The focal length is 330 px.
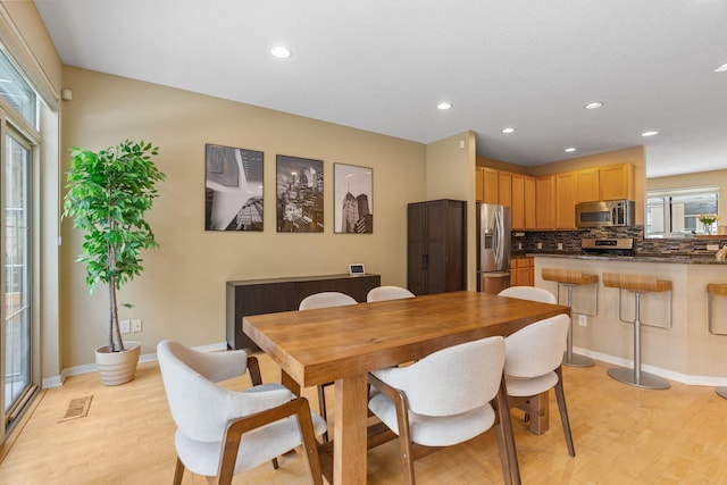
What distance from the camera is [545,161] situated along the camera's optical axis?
6.11 metres

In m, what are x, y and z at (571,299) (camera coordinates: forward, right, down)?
(3.48, 2.20, 0.60)

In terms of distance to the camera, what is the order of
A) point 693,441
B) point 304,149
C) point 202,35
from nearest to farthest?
point 693,441 → point 202,35 → point 304,149

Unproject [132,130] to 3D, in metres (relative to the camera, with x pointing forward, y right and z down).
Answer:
(3.12, -2.19, -1.07)

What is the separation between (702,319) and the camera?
109 inches

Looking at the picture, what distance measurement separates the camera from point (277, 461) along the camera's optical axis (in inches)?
69.6

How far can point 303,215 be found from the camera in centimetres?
402

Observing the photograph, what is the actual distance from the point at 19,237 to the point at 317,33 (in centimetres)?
264

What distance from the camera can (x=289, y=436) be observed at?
4.18 ft

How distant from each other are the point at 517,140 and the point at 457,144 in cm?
99

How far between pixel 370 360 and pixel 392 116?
336cm

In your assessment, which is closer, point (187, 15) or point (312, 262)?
point (187, 15)

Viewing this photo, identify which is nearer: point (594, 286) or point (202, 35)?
point (202, 35)

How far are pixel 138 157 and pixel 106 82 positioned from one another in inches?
37.7

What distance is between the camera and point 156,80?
3148 millimetres

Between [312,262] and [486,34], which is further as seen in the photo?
[312,262]

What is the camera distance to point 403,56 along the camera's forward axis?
267 centimetres

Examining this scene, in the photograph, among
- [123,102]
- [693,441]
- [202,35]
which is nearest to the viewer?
[693,441]

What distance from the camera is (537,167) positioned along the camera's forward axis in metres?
6.41

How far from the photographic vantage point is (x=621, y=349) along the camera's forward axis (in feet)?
10.4

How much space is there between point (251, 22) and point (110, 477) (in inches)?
111

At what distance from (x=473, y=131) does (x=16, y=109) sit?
4.44 m

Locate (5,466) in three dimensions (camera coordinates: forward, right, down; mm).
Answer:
(1746, -1899, 1186)
